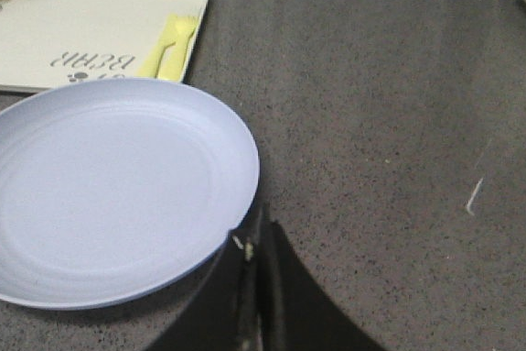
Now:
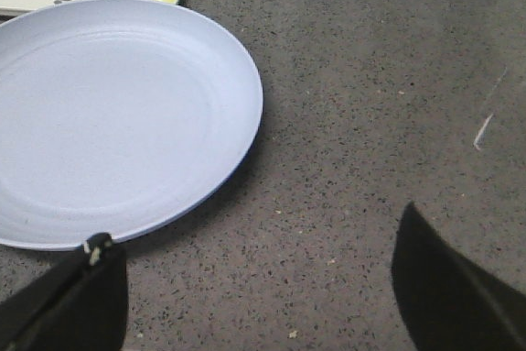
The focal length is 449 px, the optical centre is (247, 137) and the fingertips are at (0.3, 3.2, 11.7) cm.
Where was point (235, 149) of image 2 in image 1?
[234, 214]
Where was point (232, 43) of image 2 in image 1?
[232, 117]
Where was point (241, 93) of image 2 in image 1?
[239, 161]
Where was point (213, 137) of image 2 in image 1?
[213, 203]
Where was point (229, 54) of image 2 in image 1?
[228, 127]
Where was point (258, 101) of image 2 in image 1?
[255, 169]
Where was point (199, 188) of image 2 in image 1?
[200, 250]
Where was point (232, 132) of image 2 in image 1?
[231, 198]
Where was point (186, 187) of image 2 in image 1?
[187, 250]
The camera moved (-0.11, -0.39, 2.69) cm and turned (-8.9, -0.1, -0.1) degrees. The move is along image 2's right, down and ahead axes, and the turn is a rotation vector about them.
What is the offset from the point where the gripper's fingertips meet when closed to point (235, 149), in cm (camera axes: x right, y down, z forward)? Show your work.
Same point in image 1: (234, 214)
Lens distortion: small
Without the rotation = (234, 214) rotated by (8.9, 0.1, 0.1) degrees = (235, 143)
Disparity in y = 143 − 149 = -6 px, too small to triangulate
Depth ≈ 28.6 cm
Right of the camera = (x − centre x) × depth / focal length = (235 − 247) × 28.6 / 449 = -0.8 cm
Down from the camera = (y − centre y) × depth / focal length = (149 − 137) × 28.6 / 449 = 0.8 cm
Offset = (right, down, depth) − fingertips = (-0.8, 0.8, 28.6) − (0.3, 3.2, 11.7) = (-1.1, -2.4, 16.9) cm
If I closed now, would that point be between the fingertips? no
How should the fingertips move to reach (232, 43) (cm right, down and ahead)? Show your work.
Same point in image 1: (232, 117)
Lens distortion: small
Without the rotation = (232, 117) rotated by (8.9, 0.1, 0.1) degrees = (233, 46)
Disparity in y = 46 − 43 = 3 px, too small to triangulate
Depth ≈ 34.0 cm
Right of the camera = (x − centre x) × depth / focal length = (232 − 247) × 34.0 / 449 = -1.1 cm
Down from the camera = (y − centre y) × depth / focal length = (43 − 137) × 34.0 / 449 = -7.1 cm
Offset = (right, down, depth) − fingertips = (-1.1, -7.1, 34.0) − (0.3, 3.2, 11.7) = (-1.4, -10.3, 22.3) cm
If I closed now, would that point be between the fingertips? no
